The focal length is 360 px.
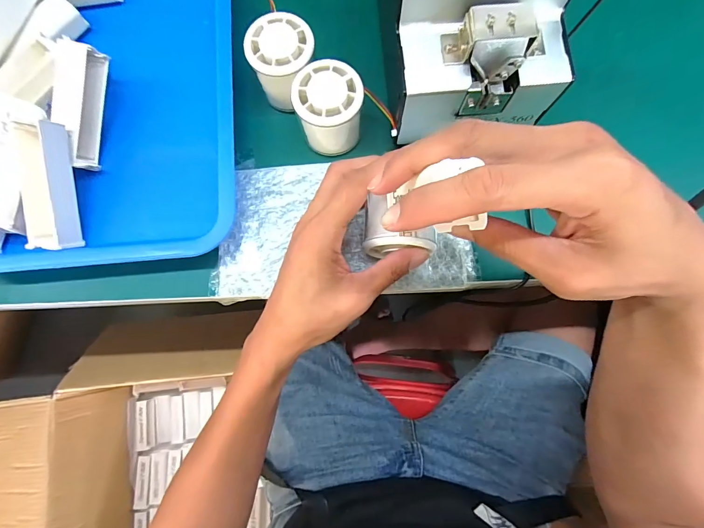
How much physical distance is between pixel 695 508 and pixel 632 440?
0.051 meters

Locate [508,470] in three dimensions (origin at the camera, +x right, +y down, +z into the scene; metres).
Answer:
(0.190, 0.250, 0.436)

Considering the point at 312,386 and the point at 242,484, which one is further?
the point at 312,386

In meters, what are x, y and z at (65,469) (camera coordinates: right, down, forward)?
(-0.482, 0.345, 0.606)

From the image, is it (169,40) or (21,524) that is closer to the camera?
(169,40)

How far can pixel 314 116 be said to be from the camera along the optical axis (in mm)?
287

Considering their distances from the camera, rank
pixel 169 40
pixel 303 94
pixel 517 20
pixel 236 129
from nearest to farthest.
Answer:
pixel 517 20 → pixel 303 94 → pixel 236 129 → pixel 169 40

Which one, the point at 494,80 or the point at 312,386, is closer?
the point at 494,80

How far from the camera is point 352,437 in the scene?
1.511 ft

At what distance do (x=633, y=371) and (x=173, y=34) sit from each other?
540mm

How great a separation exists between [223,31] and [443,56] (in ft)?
0.673

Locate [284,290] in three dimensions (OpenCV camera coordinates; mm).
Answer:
(-48, 19, 255)

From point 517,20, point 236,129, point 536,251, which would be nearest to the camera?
point 536,251

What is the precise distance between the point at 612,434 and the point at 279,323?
0.827 feet

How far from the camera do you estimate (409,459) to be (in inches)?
16.68

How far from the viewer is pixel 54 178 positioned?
0.289m

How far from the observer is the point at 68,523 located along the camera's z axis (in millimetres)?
606

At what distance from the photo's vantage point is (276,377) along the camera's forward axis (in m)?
0.265

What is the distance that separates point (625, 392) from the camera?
0.237 metres

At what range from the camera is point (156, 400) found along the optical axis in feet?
2.688

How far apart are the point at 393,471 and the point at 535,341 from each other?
0.980 feet

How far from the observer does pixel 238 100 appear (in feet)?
1.106

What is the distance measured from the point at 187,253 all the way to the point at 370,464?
1.052 ft
